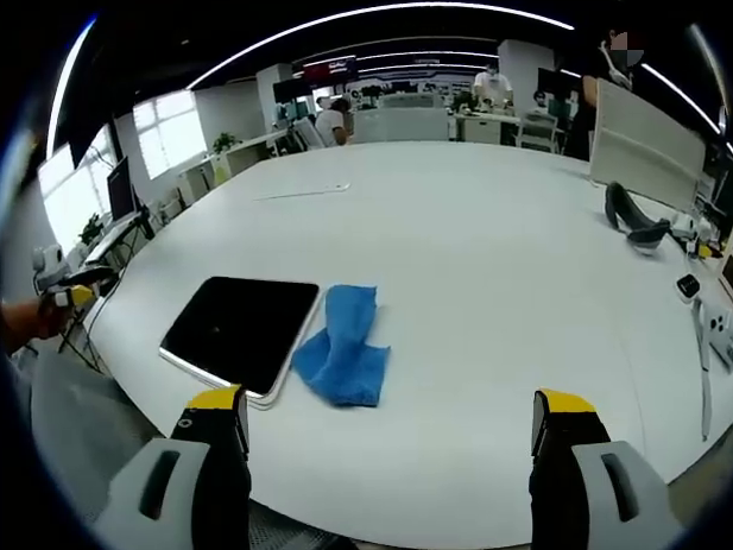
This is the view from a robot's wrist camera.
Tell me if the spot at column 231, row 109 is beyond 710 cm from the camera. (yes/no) No
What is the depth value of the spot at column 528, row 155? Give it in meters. Somewhere near 0.720 m.
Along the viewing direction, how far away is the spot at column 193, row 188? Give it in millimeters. Roughly 3823 mm.
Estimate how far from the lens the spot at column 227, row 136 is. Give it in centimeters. The spot at column 227, row 136 sits about 381.8 cm away.
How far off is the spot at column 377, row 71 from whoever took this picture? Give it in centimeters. Estimated at 391.9 cm.
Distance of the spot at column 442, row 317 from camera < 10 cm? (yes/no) No
